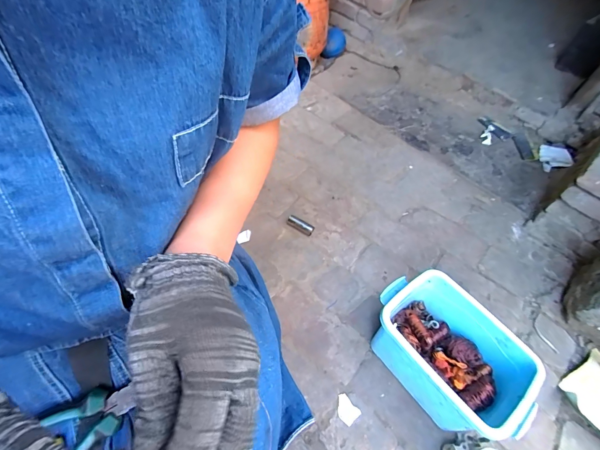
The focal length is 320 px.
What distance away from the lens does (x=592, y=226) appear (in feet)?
2.606

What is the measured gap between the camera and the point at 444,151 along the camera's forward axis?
3.671 feet

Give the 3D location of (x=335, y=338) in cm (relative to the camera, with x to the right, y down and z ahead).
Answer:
(7.8, 25.4, 71.0)

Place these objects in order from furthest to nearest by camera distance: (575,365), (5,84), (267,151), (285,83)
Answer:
(575,365) > (267,151) > (285,83) > (5,84)

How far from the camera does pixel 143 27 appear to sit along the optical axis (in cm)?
15.7

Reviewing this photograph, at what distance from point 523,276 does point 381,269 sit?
1.202 ft

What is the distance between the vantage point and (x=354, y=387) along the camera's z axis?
0.651 m

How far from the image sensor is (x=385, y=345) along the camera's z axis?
64.0 centimetres

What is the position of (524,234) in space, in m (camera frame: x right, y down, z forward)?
(0.656, 0.029, 0.929)

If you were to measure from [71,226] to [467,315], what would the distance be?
0.687 metres

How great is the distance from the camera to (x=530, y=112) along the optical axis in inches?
45.56

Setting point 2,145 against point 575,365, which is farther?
point 575,365

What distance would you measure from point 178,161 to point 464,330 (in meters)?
0.670

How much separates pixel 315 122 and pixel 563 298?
3.001ft

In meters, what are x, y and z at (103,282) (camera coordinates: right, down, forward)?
(-0.126, 0.037, 0.204)

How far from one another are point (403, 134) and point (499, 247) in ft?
1.669

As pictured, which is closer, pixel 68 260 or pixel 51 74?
pixel 51 74

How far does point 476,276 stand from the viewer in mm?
834

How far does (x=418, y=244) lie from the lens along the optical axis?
2.903 ft

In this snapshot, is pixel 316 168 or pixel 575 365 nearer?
pixel 575 365

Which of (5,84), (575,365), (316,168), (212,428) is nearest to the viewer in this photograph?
(5,84)

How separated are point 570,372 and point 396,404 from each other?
1.298ft

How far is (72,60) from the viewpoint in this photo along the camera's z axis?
0.498 feet
